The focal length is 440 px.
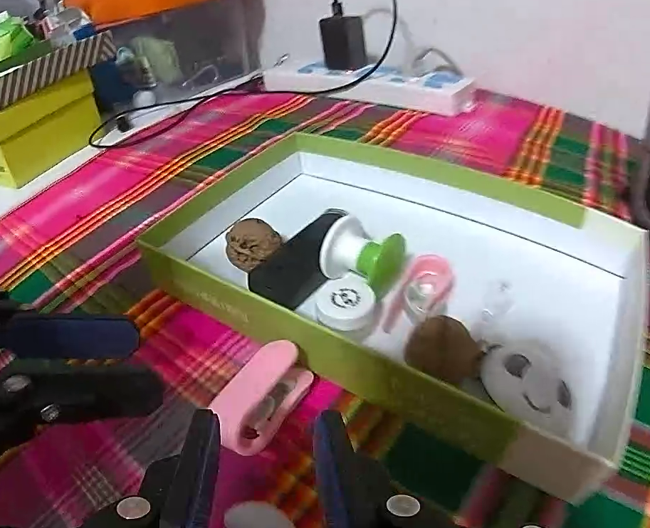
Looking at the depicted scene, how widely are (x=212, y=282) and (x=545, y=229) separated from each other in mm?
188

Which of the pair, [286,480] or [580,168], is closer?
[286,480]

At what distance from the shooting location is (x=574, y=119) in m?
0.424

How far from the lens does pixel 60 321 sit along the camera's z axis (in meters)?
0.145

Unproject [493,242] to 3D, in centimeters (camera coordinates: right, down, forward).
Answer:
(10.0, -1.5, 24.7)

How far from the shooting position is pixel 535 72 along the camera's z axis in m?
0.442

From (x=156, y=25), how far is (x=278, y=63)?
0.567ft

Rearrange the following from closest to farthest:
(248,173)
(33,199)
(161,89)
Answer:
(248,173), (33,199), (161,89)

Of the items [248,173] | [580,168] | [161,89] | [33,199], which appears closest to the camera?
[248,173]

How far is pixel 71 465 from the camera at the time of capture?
0.153m

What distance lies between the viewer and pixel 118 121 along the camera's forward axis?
0.508 metres

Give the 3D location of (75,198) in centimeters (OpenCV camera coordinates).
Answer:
(-23.0, -6.7, 35.8)

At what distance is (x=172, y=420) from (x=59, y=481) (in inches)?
2.38

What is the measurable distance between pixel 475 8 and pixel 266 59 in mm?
353

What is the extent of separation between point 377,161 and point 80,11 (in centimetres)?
54.2

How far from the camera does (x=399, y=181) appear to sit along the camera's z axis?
280 mm

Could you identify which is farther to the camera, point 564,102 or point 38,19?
point 38,19

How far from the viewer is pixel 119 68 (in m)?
0.573

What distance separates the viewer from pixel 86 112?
46.7 cm

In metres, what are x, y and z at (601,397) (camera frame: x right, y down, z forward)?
(0.126, 0.054, 0.160)

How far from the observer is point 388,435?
161 mm

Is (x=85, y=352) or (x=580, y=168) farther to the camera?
(x=580, y=168)
